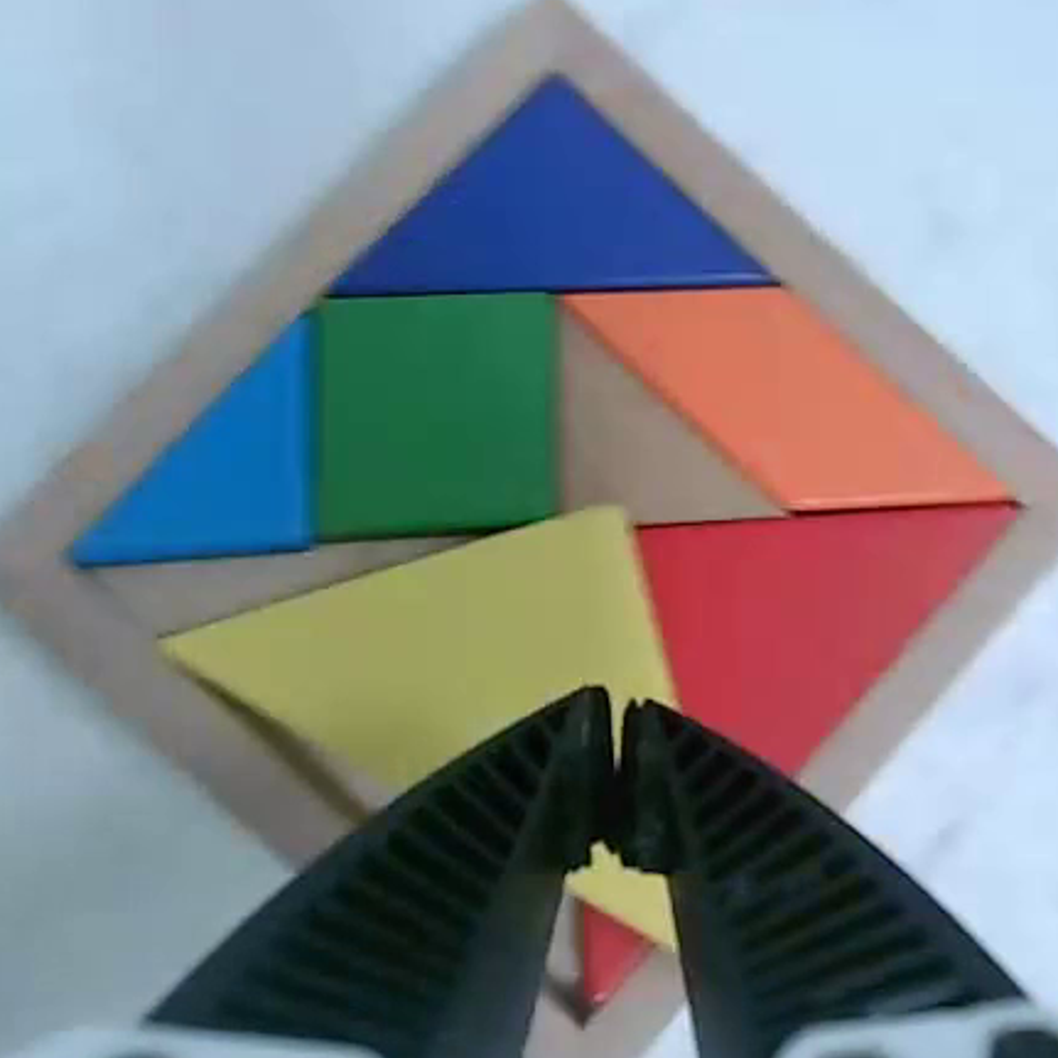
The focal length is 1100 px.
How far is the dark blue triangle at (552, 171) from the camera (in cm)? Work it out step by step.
True size ≈ 3.4 cm
Edges: (551, 77), (554, 290)
Size in pixels = √((554 - 551)² + (290 - 77)²) = 213 px
Depth = focal length × true size / size in pixels = 1100 × 3.4 / 213 = 17.6 cm
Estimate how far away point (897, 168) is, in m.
0.17
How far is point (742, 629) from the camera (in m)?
0.17
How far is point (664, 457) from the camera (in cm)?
16.6
